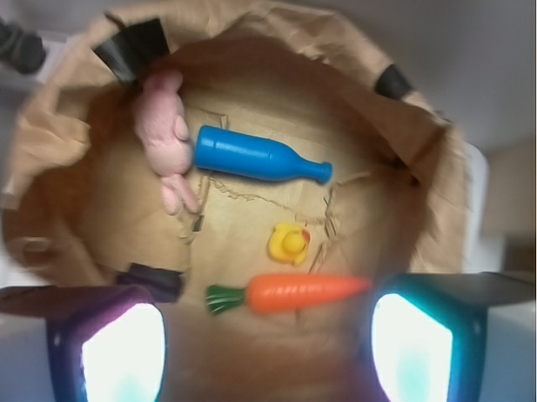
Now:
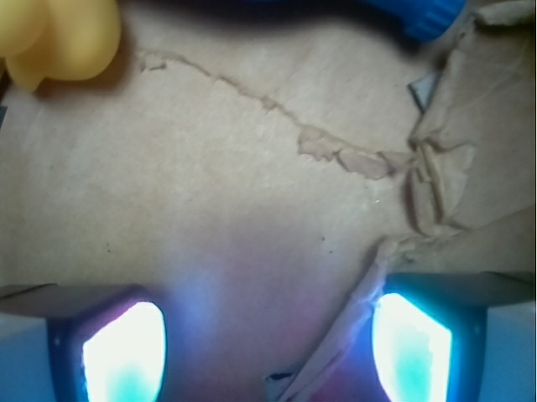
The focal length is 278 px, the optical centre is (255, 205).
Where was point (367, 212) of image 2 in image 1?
[316, 235]
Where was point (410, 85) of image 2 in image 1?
[324, 198]
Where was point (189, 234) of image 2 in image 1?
[267, 248]
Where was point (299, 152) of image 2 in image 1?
[295, 221]
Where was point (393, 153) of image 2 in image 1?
[321, 218]
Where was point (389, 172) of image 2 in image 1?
[320, 223]
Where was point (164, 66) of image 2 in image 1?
[253, 199]
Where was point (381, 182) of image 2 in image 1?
[318, 226]
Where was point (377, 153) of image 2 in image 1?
[316, 218]
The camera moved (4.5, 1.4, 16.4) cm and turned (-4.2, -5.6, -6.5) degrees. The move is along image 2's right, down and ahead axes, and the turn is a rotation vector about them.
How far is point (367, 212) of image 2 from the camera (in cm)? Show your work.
In image 1: (316, 235)
Lens distortion: small
Without the rotation = (316, 235) rotated by (4.2, 5.6, 6.5) degrees = (342, 223)
Disparity in x = 342 − 367 = -25 px
Pixels from centre = 342 − 255 = 87 px
Depth = (focal length × move right − pixels from centre × move ahead) / disparity = (278 × 4.5 − 87 × 16.4) / (-25) = (1251 − 1426.8) / (-25) = -175.8 / (-25) = 7.0 cm
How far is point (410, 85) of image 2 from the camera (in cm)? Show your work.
In image 1: (324, 198)
Lens distortion: too large to triangulate
Depth ≈ 6.5 cm
